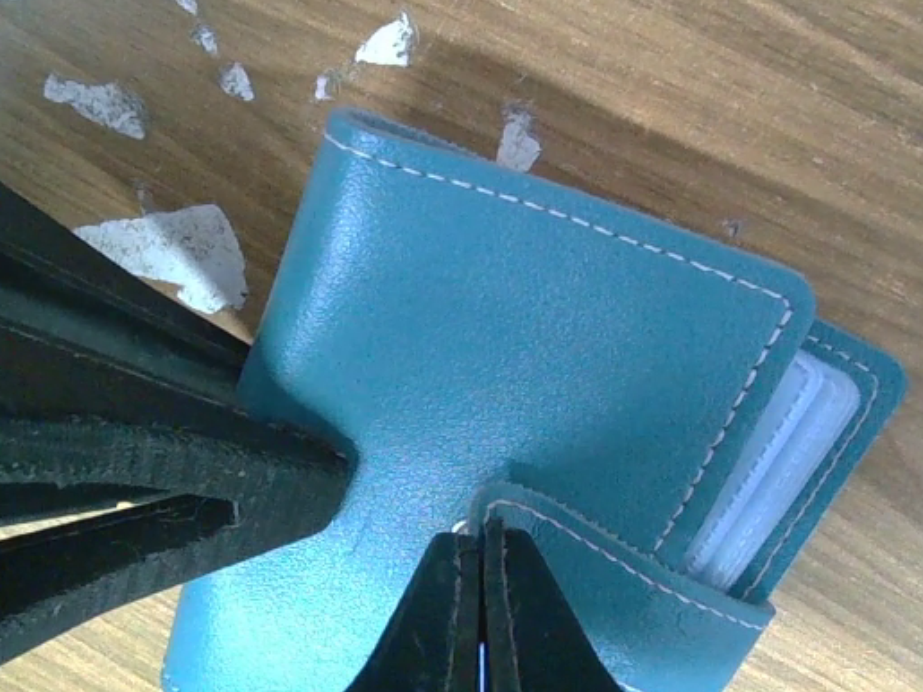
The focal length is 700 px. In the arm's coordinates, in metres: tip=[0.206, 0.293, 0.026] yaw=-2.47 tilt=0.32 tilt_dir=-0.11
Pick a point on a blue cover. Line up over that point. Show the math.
Blue cover: at (552, 361)
Where the gripper would land: (510, 499)
Offset right in the picture: about 0.009 m
Offset up in the picture: about 0.029 m
Picture right, in the arm's axes = (cos(yaw), sin(yaw)) = (cos(-2.47), sin(-2.47)) = (-0.783, -0.622)
Picture up, in the arm's axes = (-sin(yaw), cos(yaw)) = (0.622, -0.783)
Move = offset right * picture right + offset up * picture up = 0.009 * (-0.783, -0.622) + 0.029 * (0.622, -0.783) = (0.011, -0.028) m
Goal = tip + move = (0.206, 0.293) + (0.011, -0.028) = (0.217, 0.265) m
Distance to move = sqrt(0.011^2 + (-0.028)^2) = 0.030 m
Lined up before the move (within 0.02 m)? 0.030 >= 0.02, so no
